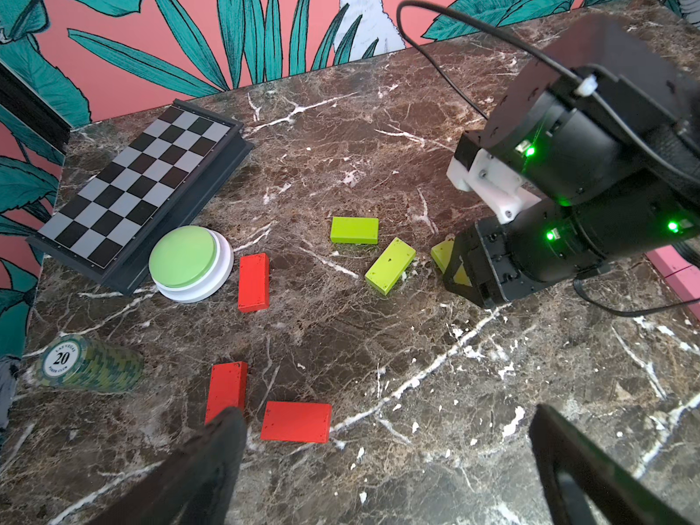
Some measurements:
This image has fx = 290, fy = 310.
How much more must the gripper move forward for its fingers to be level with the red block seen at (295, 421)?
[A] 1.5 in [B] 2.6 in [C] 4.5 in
[C] 4.5 in
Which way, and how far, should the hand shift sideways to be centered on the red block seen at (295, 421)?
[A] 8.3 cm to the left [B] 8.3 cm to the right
[A] 8.3 cm to the left
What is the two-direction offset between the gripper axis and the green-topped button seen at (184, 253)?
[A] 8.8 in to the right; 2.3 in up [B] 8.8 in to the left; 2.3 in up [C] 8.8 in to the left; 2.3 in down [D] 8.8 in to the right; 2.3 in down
[C] 8.8 in to the left; 2.3 in down
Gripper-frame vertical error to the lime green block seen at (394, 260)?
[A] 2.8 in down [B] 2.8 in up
[A] 2.8 in down
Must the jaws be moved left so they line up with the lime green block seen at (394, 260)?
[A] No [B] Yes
[A] No
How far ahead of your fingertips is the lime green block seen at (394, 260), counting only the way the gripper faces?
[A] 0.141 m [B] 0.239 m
[B] 0.239 m
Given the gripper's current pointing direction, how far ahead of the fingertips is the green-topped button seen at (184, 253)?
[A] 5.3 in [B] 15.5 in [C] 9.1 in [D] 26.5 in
[C] 9.1 in
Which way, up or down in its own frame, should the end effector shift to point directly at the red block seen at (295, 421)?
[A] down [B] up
[A] down
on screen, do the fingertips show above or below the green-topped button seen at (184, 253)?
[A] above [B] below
[B] below
